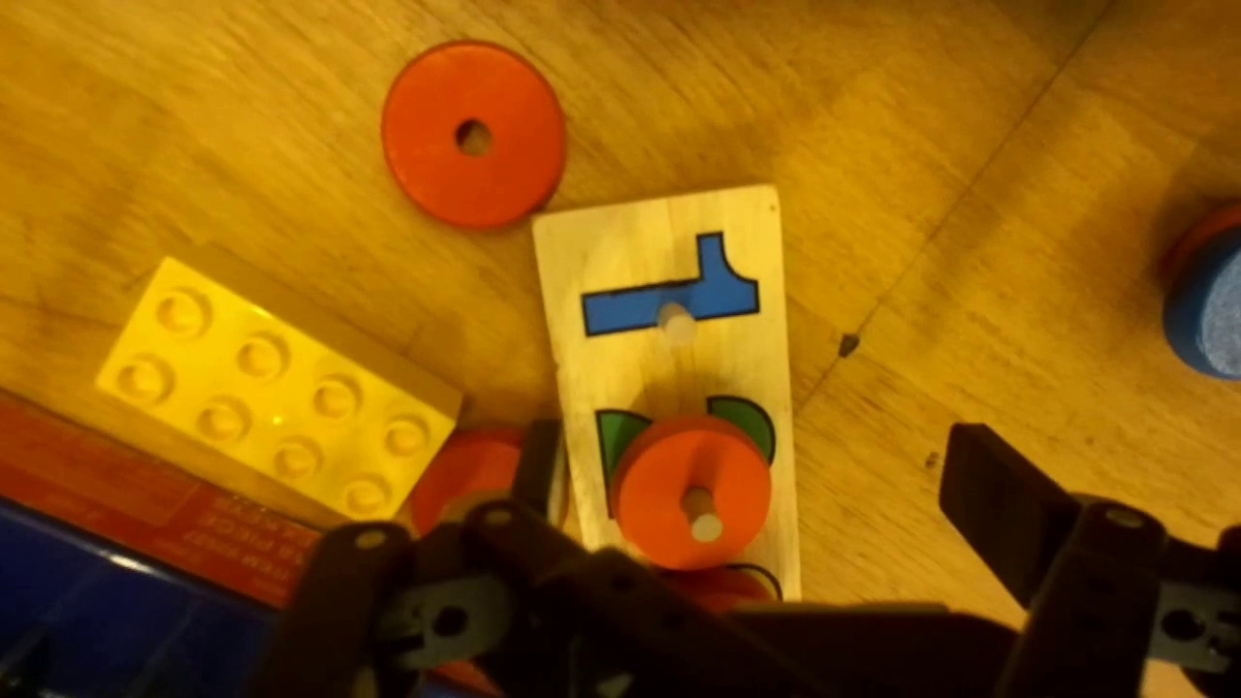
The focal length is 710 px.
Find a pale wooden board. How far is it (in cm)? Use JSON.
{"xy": [622, 245], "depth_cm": 14.6}
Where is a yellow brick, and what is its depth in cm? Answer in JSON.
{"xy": [238, 364], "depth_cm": 13.6}
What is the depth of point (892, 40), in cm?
15.3
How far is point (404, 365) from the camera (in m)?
0.16
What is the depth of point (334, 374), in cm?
14.1
